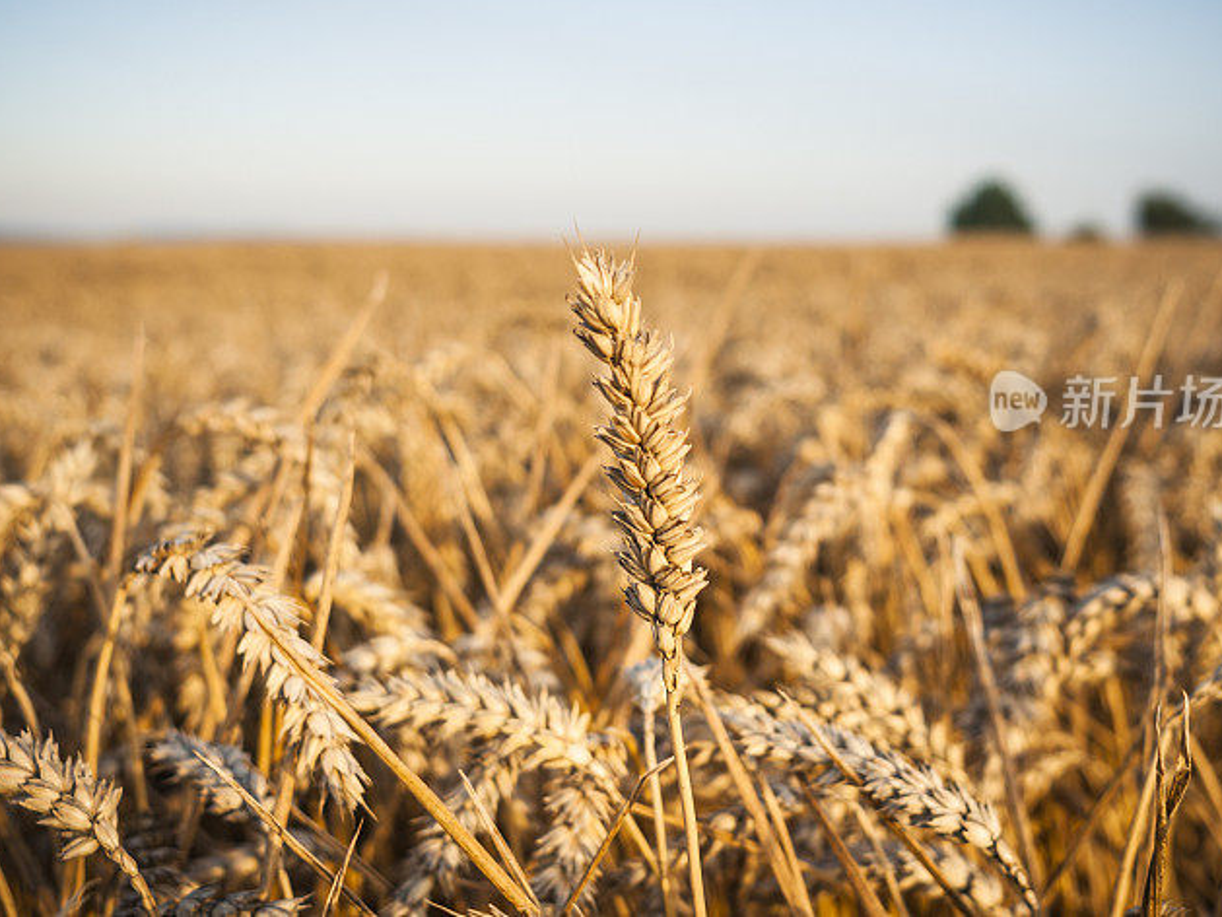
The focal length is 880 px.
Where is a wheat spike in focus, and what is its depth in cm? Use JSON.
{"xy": [644, 453], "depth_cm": 18.6}
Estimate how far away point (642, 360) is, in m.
0.181
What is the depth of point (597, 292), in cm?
17.7
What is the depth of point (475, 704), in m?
0.230
